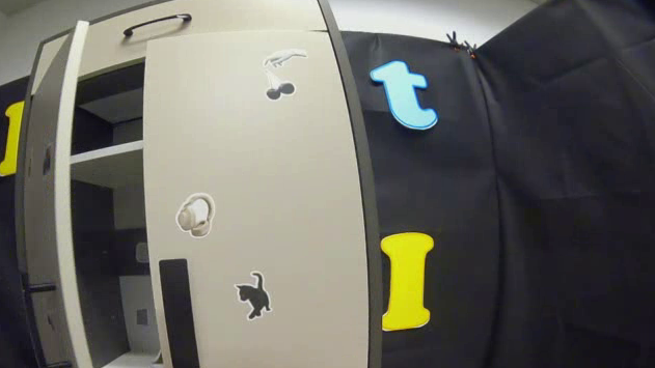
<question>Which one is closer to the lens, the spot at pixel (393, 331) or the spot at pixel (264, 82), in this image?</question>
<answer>spot at pixel (264, 82)</answer>
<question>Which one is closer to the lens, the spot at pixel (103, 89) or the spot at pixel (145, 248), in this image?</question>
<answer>spot at pixel (103, 89)</answer>
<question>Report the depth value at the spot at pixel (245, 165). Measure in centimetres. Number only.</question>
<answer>39.1</answer>
